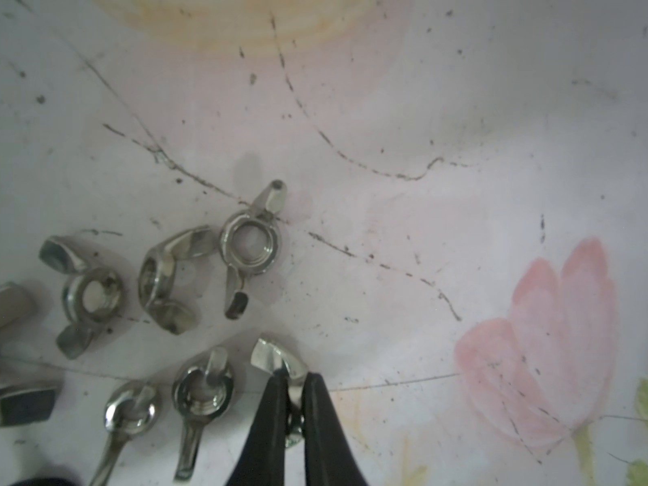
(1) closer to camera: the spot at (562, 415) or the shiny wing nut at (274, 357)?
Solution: shiny wing nut at (274, 357)
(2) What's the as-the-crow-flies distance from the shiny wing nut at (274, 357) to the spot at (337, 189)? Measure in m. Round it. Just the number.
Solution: 0.06
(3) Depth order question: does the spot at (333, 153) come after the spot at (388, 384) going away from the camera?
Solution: No.
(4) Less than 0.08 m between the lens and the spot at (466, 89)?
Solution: No.
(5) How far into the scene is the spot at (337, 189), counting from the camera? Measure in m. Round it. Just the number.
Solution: 0.10
